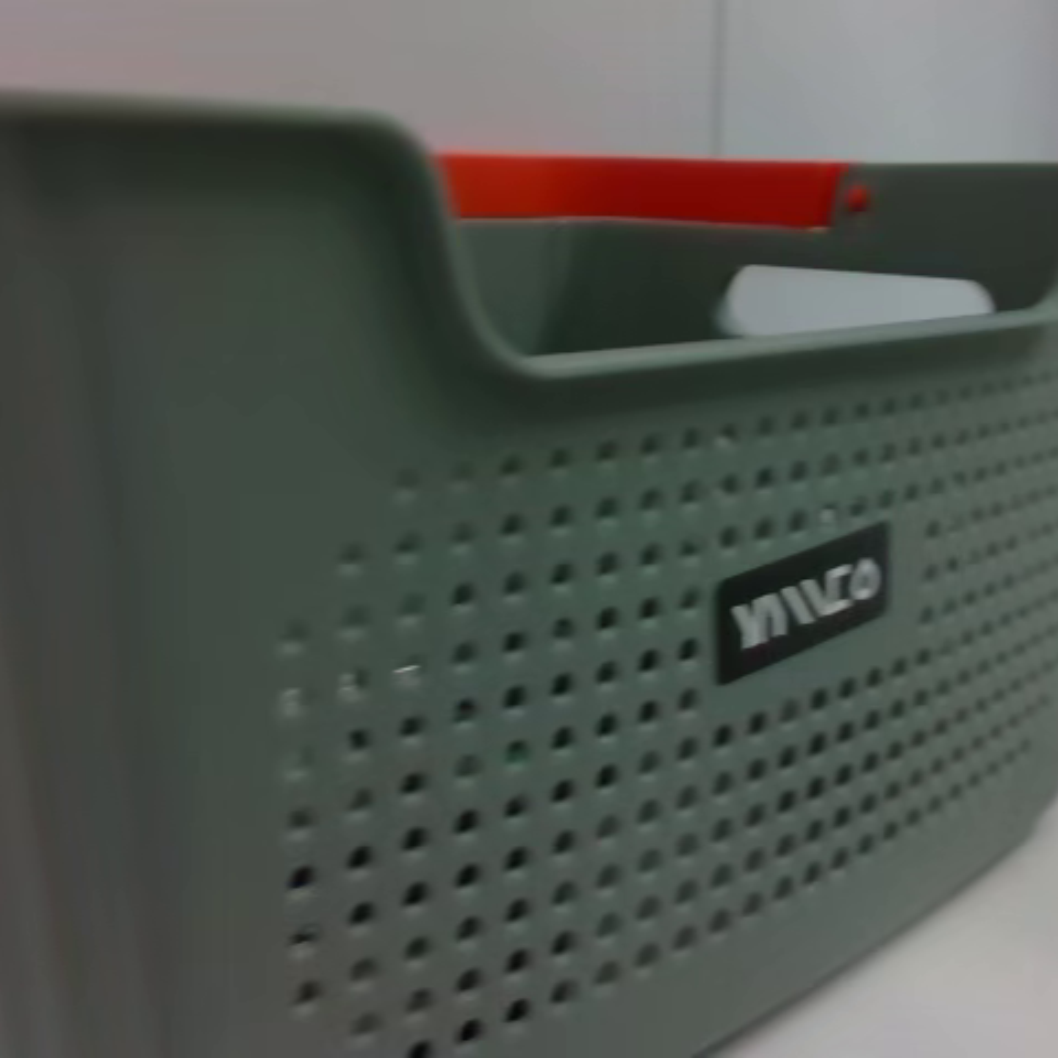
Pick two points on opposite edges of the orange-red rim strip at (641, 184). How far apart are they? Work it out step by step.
Physical size ≈ 2.3 cm
Edges: (641, 219), (642, 158)
Size in the image = √((642 − 641)² + (219 − 158)²) = 61 px
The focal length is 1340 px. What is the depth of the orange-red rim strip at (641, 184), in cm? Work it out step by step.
Distance = focal length × physical size ÷ size in the image = 1340 × 2.3 ÷ 61 = 50.5 cm
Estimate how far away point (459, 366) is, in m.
0.20
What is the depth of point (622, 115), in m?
0.55
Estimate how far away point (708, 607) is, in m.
0.26
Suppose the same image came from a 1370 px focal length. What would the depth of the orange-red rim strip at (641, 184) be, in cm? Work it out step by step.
Distance = focal length × physical size ÷ size in the image = 1370 × 2.3 ÷ 61 = 51.7 cm
